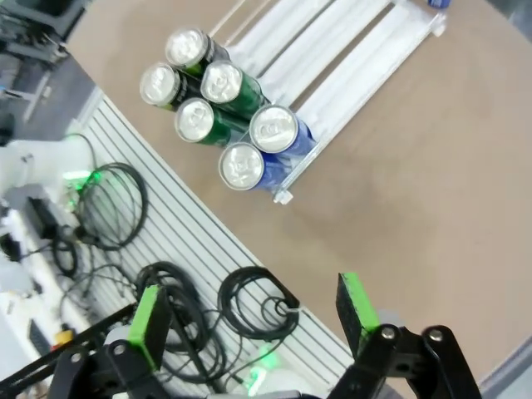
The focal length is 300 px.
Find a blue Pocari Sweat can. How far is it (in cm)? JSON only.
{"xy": [278, 132], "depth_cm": 30.3}
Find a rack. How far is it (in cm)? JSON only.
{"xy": [298, 37], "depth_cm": 41.7}
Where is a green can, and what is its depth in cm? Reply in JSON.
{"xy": [228, 87], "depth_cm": 31.5}
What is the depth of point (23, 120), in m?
1.944
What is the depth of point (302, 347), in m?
0.613
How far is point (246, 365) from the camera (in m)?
0.593
